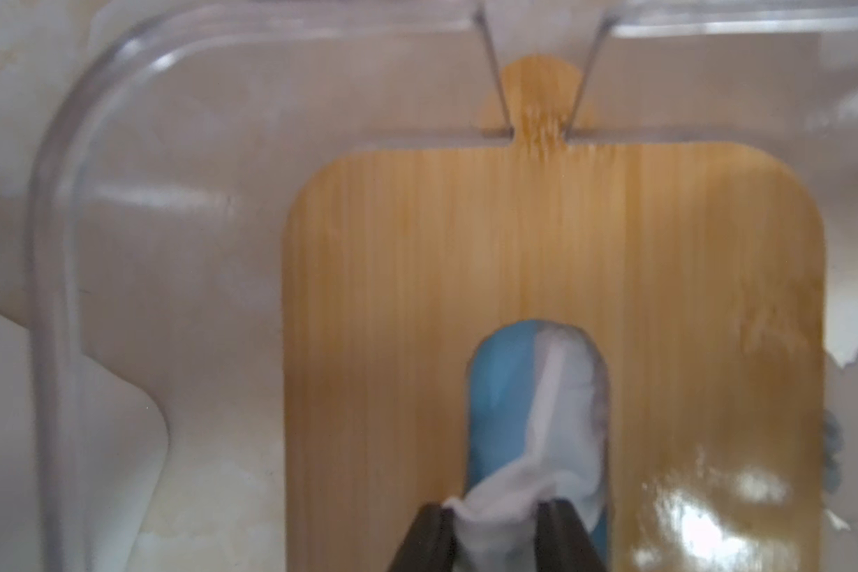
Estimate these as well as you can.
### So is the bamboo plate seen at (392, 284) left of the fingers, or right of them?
Left

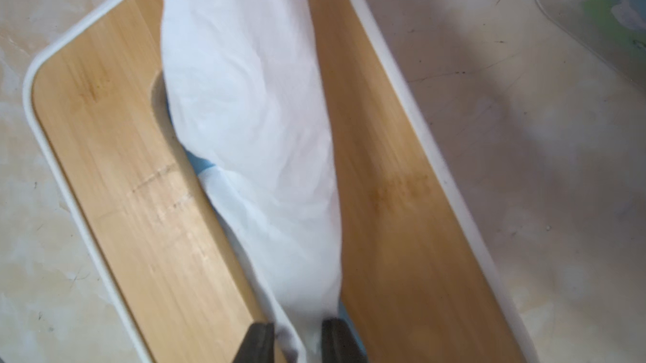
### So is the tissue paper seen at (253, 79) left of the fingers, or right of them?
Left

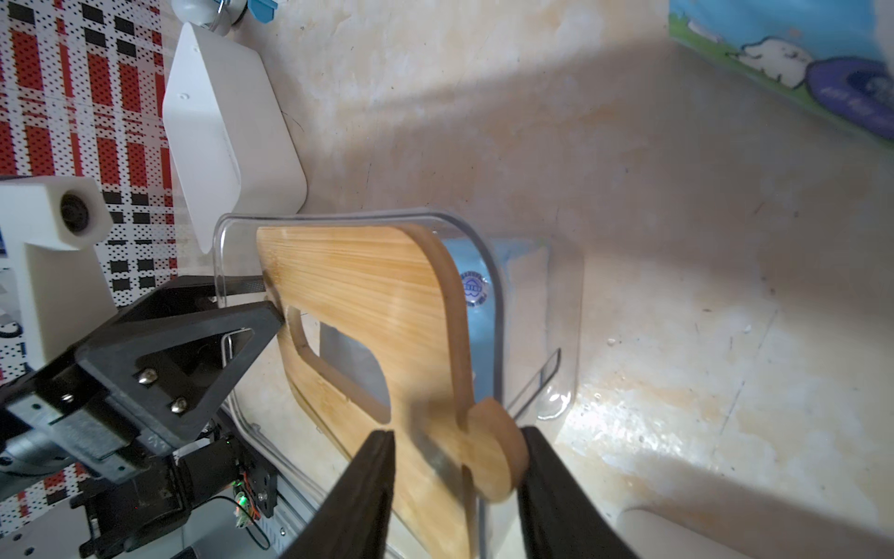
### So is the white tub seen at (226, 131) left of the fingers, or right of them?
Left

